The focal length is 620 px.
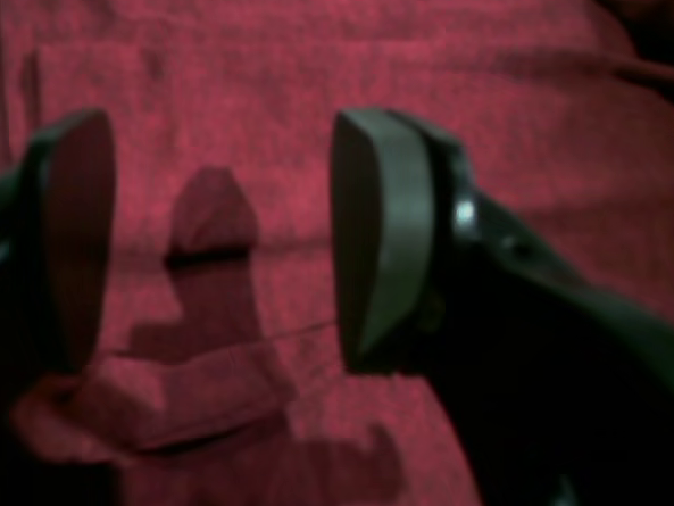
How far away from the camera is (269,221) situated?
185 mm

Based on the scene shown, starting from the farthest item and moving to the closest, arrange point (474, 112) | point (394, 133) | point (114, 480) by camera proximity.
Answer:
point (474, 112), point (114, 480), point (394, 133)

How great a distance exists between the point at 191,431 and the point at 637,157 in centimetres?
17.6

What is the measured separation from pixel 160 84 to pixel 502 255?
5.27 inches

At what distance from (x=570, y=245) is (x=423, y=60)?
0.252 ft

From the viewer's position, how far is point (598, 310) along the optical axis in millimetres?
70

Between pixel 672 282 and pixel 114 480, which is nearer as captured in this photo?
pixel 114 480

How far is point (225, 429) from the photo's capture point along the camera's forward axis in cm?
16.7

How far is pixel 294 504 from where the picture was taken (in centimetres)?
17.1

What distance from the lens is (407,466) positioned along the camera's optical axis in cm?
18.3

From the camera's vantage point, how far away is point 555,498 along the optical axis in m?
0.076

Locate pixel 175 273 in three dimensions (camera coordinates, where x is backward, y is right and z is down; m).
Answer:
(-0.174, -0.047, 0.006)

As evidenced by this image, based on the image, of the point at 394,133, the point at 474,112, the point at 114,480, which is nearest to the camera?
the point at 394,133

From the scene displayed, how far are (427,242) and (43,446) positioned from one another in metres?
0.118

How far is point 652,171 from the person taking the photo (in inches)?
9.11

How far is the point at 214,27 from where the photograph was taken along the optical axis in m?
0.190

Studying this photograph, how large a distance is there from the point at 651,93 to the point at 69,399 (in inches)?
8.77

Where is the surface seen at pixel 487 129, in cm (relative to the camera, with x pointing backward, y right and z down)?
(-21.4, 4.9, -4.2)

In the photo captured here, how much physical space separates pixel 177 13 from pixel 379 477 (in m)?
0.151

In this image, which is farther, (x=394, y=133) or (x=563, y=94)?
(x=563, y=94)

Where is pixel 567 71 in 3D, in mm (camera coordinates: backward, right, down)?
(-230, 80, -65)

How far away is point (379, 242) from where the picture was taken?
8.7 cm

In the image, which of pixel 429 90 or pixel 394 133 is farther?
pixel 429 90
